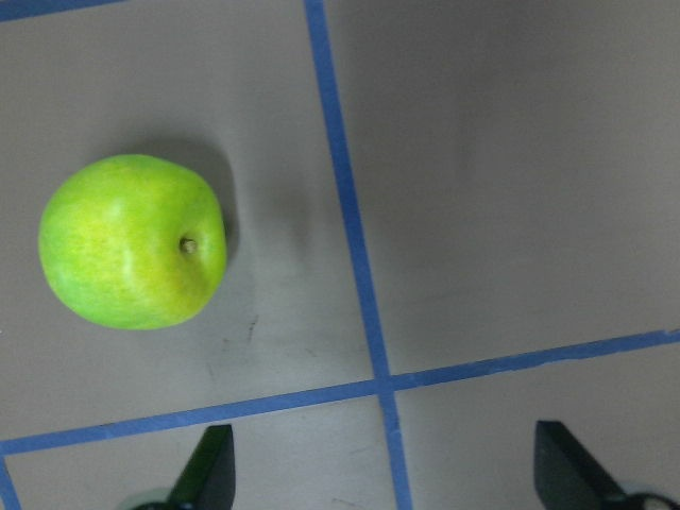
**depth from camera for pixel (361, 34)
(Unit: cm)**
25.9 centimeters.

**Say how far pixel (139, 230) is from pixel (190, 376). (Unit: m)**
0.122 meters.

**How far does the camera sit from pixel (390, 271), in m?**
0.286 meters.

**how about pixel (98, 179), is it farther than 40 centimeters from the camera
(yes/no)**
No.

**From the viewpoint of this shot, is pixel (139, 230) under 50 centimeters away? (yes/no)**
Yes.

